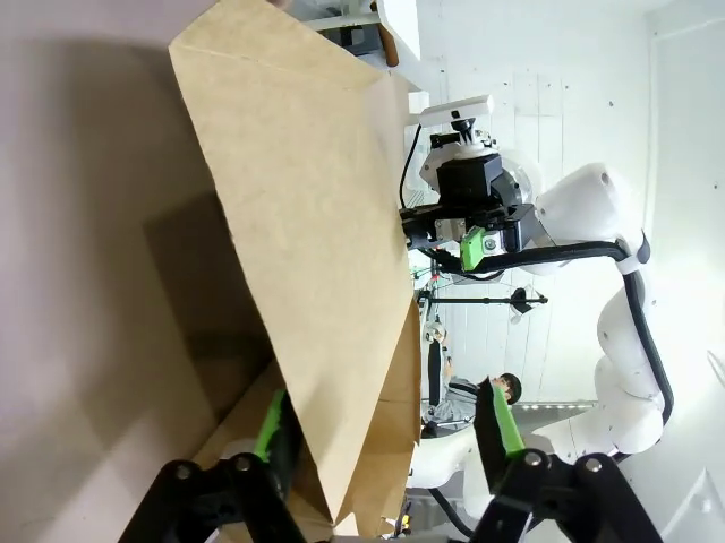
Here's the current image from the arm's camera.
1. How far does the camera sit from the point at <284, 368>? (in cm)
12.6 centimeters
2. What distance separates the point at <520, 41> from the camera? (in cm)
245.7 centimeters
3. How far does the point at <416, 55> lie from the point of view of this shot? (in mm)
1003 millimeters
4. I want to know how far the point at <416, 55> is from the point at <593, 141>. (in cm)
236.4 centimeters
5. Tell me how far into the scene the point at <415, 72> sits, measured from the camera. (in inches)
108.0 inches
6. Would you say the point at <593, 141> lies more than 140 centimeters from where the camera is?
yes
